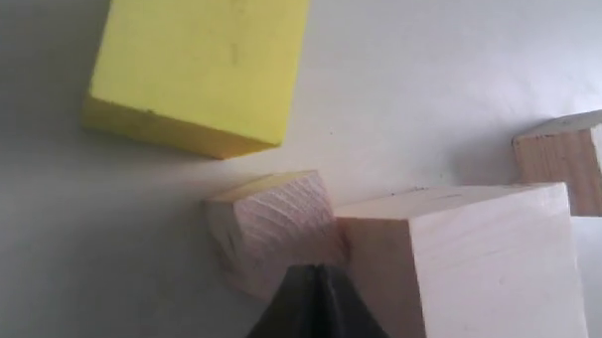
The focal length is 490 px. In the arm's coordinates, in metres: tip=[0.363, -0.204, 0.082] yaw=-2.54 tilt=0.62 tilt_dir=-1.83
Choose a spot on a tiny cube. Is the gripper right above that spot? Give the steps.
Tiny cube: pixel (273, 229)
Where the gripper would land: (229, 263)
Error right in the image: about 0.012 m
Error up in the image: about 0.012 m
Image right, in the arm's axes = (cos(yaw), sin(yaw)) = (cos(-2.54), sin(-2.54)) = (-0.824, -0.566)
Image up, in the arm's axes = (-sin(yaw), cos(yaw)) = (0.566, -0.824)
Move = error right * image right + error up * image up = 0.012 * (-0.824, -0.566) + 0.012 * (0.566, -0.824) = (-0.003, -0.017) m
New position = tip + move = (0.363, -0.204) + (-0.003, -0.017) = (0.360, -0.221) m
Distance to move = sqrt((-0.003)^2 + (-0.017)^2) = 0.017 m
Lined up (within 0.02 m)? 0.017 < 0.02, so yes
